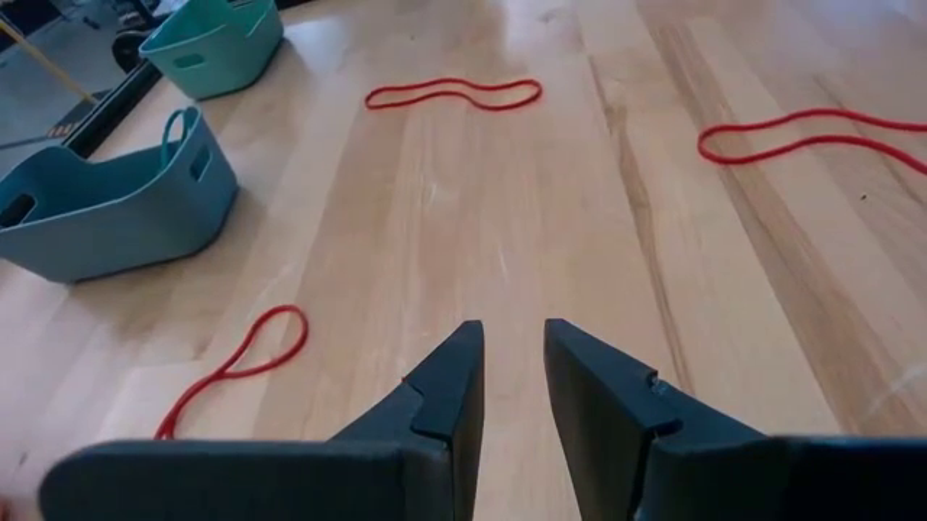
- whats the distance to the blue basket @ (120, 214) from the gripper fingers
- Approximately 272 millimeters.
